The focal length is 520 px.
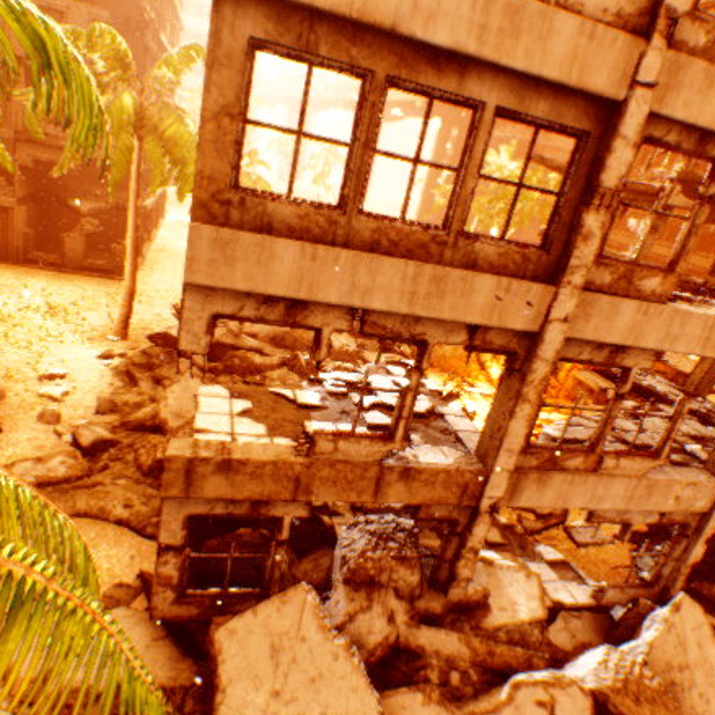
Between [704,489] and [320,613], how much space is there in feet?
24.1

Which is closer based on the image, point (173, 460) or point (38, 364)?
point (173, 460)

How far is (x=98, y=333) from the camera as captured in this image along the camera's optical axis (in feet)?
67.6

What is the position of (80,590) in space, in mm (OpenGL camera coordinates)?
(-1541, -1294, -2869)

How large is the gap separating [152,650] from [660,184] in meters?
21.3

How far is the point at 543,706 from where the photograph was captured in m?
7.83

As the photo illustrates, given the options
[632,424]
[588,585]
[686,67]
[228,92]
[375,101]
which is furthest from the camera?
[632,424]

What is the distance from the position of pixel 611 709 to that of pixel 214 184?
9189 millimetres

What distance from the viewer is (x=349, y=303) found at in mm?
6533

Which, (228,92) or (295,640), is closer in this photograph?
(228,92)

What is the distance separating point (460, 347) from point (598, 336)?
14.8 metres

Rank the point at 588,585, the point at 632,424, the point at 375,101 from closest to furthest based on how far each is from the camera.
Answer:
the point at 375,101
the point at 588,585
the point at 632,424

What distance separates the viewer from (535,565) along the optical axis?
11069 millimetres

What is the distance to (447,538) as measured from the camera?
882 cm

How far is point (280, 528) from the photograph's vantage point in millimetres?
7835

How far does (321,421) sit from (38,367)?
11.8m

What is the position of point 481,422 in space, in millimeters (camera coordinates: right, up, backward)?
(4191, -2219, -17817)

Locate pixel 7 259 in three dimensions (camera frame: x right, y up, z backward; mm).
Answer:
(-17589, 4898, -25816)

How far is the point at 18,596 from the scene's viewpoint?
246 centimetres

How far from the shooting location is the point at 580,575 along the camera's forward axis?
11079 mm

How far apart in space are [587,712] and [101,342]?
60.3ft

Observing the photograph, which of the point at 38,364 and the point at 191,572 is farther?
the point at 38,364

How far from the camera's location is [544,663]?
893cm
